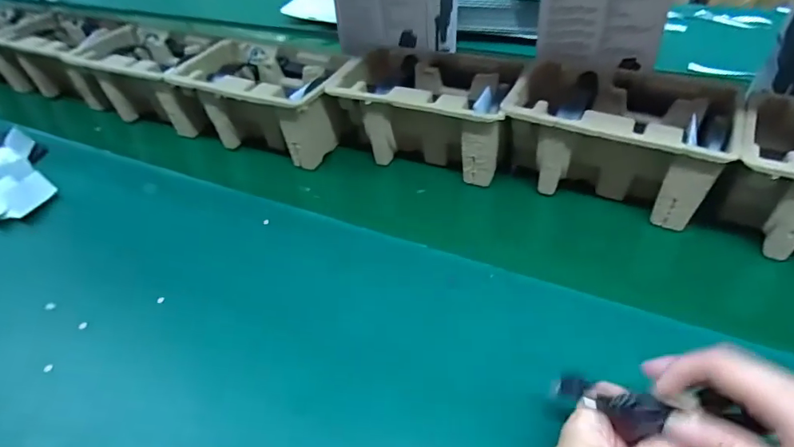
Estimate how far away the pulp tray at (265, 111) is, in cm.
65.5
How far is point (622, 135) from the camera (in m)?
0.47
